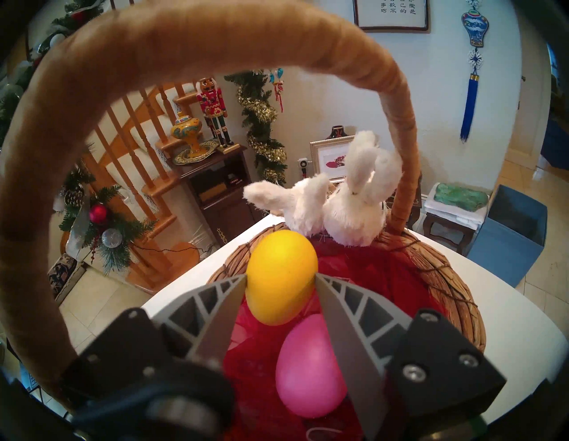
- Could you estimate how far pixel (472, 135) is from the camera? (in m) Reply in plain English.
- 0.940 m or so.
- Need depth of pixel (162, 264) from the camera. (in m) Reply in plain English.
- It's about 1.134 m away.
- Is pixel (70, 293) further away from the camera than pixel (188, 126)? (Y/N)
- Y.
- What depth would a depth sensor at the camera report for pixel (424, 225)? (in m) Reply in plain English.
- 1.127 m or so.
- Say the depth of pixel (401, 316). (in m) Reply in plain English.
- Estimated at 0.075 m.
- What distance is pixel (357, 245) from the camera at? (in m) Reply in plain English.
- About 0.188 m from the camera.
